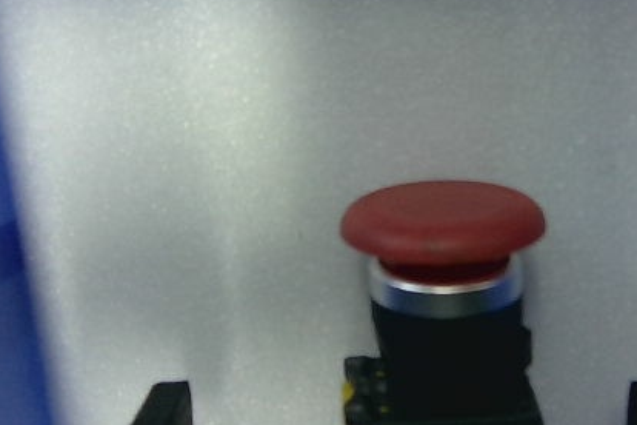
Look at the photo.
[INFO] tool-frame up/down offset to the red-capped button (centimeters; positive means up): 4.6
